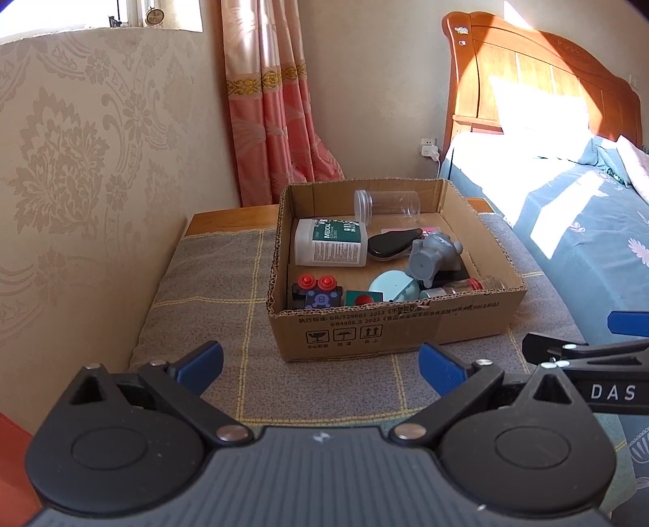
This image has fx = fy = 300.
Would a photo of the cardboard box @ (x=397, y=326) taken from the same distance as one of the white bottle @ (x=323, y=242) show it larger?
yes
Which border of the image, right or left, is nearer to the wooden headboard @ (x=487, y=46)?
right
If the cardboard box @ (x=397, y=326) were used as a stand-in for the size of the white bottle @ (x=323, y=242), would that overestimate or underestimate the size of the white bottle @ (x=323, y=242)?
overestimate
